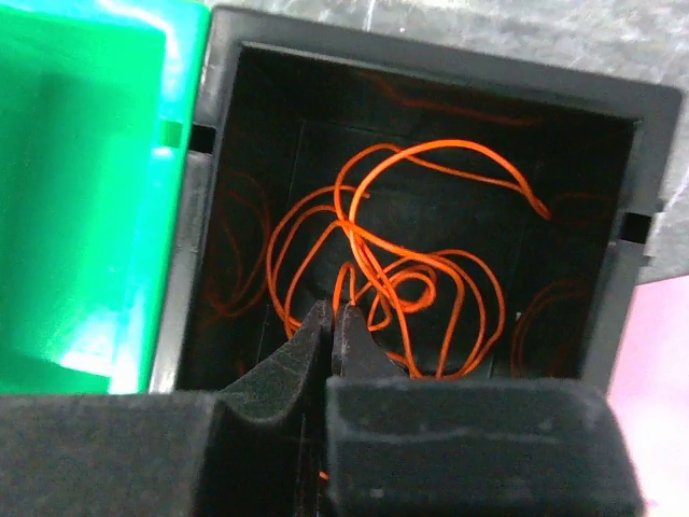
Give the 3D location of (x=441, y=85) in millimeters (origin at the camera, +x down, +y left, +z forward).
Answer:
(-44, -25, 117)

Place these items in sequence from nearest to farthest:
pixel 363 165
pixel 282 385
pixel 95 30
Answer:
1. pixel 282 385
2. pixel 95 30
3. pixel 363 165

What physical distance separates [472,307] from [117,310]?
0.156 metres

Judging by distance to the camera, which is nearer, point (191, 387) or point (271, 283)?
point (191, 387)

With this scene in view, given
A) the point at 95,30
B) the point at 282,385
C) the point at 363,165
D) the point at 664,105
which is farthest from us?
the point at 363,165

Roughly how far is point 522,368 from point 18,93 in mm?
228

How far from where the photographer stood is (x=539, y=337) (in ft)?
0.483

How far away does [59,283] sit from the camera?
0.214m

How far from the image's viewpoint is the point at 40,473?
31 millimetres

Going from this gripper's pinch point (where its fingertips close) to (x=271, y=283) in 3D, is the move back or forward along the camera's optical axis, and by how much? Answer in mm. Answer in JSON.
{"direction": "forward", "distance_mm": 46}

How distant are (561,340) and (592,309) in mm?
17

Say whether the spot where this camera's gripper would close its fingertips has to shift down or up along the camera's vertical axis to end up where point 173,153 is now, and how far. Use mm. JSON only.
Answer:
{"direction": "up", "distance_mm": 45}

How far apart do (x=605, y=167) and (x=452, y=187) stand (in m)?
0.074

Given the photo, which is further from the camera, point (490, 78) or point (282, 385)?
point (490, 78)

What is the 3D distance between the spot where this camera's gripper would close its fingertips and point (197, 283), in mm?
46

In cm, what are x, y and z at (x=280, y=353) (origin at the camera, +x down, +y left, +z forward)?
(2.0, 1.3, 9.9)

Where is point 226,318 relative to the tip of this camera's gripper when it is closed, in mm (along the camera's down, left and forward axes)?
(2, 37, 5)

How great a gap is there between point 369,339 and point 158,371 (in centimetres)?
6.1

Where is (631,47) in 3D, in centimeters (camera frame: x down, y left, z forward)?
(-8.4, -11.5, 18.2)

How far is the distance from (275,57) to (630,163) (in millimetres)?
94

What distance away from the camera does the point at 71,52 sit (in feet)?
0.522

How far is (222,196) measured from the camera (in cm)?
12.9

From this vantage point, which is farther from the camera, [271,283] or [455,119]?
[271,283]

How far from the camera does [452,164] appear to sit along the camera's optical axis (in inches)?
7.49

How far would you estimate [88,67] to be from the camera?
0.578 ft

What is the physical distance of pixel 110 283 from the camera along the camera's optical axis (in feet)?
0.694

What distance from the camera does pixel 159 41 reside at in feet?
0.420
